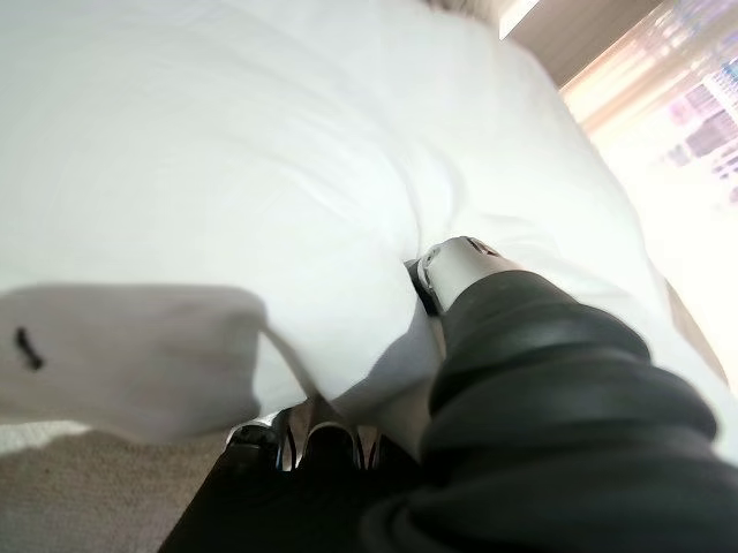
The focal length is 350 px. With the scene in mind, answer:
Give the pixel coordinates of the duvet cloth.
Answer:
(231, 173)

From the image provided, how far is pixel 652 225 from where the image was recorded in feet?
8.63
